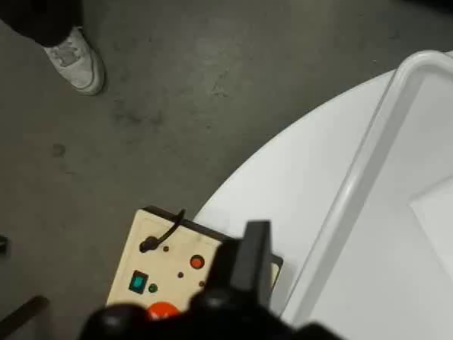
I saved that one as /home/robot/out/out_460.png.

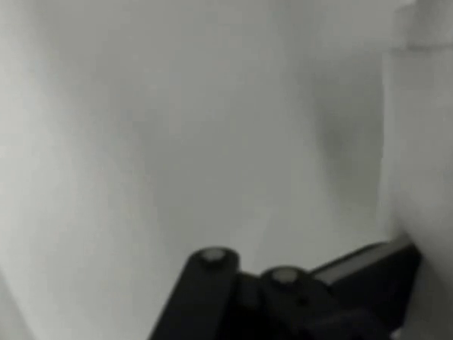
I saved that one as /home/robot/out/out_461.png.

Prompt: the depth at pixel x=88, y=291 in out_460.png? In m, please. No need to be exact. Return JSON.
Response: {"value_m": 1.5}

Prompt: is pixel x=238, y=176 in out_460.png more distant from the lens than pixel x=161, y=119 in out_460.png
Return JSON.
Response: {"value": false}

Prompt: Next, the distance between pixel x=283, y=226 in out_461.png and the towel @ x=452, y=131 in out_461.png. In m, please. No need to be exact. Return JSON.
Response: {"value_m": 0.1}

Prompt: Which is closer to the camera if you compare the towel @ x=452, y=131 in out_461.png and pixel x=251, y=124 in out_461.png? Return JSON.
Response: {"value": "towel @ x=452, y=131 in out_461.png"}

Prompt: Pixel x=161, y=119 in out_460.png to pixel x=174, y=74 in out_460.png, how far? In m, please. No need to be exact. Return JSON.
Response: {"value_m": 0.1}

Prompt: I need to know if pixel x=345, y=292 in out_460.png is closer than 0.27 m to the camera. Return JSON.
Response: {"value": false}

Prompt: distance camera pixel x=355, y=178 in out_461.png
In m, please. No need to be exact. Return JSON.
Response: {"value_m": 0.2}

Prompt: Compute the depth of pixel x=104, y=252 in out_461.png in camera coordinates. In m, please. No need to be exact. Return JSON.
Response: {"value_m": 0.2}

